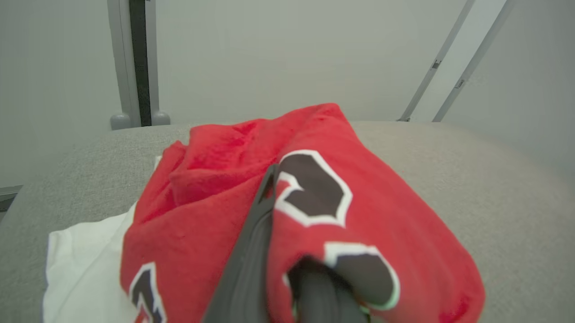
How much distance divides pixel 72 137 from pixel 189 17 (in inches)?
13.65

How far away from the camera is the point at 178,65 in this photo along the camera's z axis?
0.470 m

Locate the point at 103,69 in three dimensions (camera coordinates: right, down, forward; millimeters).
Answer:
(-346, -176, 404)

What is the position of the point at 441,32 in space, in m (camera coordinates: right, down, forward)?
(0.573, -0.473, 0.769)

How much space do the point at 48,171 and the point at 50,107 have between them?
0.302m

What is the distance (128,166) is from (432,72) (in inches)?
41.63

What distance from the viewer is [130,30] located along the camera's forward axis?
395 mm

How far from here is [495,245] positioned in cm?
21.9

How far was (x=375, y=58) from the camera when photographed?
0.752m

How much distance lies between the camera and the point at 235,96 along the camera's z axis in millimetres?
582

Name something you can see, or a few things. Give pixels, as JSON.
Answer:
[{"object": "jersey", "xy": [314, 215]}]

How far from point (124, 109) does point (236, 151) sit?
1.569ft

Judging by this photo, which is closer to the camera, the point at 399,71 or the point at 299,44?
the point at 299,44

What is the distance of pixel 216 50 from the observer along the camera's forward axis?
49.1 cm

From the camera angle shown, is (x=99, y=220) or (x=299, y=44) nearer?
(x=99, y=220)

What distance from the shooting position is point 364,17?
24.80 inches

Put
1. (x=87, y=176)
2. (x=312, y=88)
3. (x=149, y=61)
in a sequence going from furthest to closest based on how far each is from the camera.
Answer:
(x=312, y=88) > (x=149, y=61) > (x=87, y=176)

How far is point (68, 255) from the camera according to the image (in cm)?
13.2
